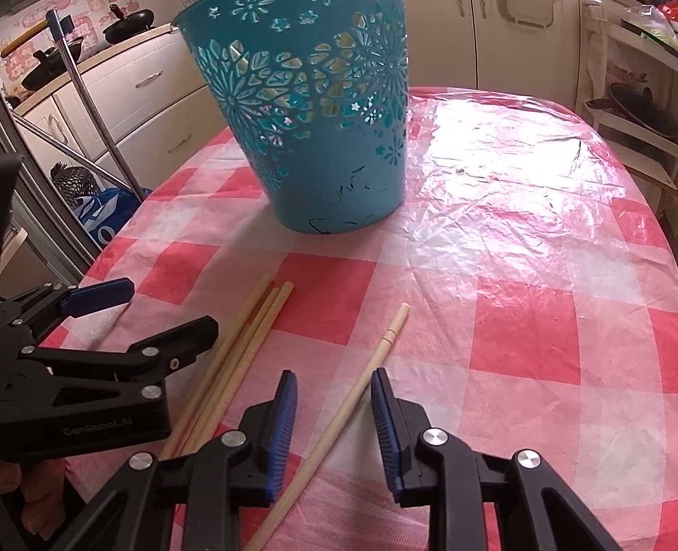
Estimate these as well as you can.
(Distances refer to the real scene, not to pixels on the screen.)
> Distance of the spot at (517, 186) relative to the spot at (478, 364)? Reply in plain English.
approx 15.2 cm
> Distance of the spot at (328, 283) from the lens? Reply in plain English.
Depth: 17.1 cm.
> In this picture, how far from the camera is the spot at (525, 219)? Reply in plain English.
The depth is 17.6 cm.
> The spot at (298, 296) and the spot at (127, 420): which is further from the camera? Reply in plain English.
Farther: the spot at (298, 296)
